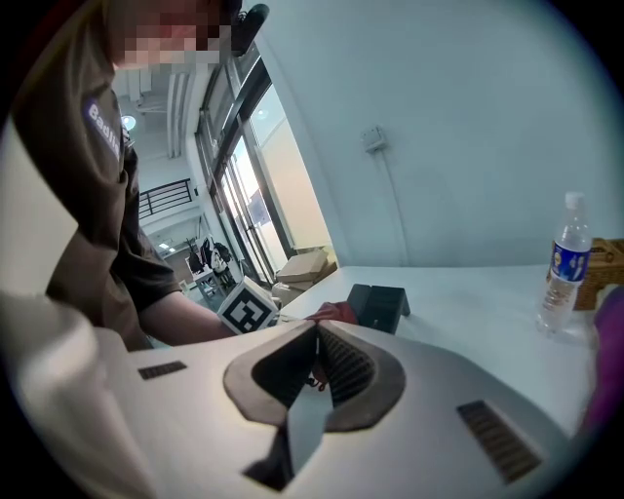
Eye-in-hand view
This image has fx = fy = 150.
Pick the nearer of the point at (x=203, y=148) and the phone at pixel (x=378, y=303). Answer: the phone at pixel (x=378, y=303)
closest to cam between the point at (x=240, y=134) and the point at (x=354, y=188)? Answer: the point at (x=354, y=188)
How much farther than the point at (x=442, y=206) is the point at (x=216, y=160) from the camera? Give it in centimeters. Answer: 152.1 cm
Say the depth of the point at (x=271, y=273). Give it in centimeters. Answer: 219.3 cm
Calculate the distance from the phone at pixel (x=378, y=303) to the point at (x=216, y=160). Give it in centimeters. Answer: 281.7 cm
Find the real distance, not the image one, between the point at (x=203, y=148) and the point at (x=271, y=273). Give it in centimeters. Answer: 330.9 cm
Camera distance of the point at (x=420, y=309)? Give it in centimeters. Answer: 29.5 cm
